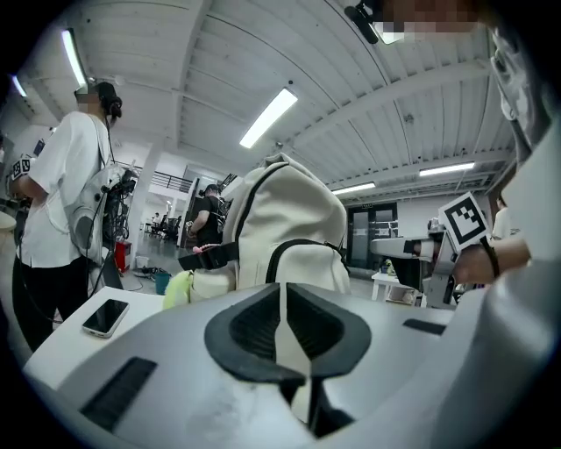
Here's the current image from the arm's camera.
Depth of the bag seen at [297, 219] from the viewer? Maybe 0.7 feet.
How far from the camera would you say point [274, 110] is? Maybe 4.2 feet.
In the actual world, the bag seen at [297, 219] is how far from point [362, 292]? They're about 11.3 feet apart.
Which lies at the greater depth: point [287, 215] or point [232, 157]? Point [232, 157], it's more distant.
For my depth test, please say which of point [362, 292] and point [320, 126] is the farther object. The more distant is point [362, 292].
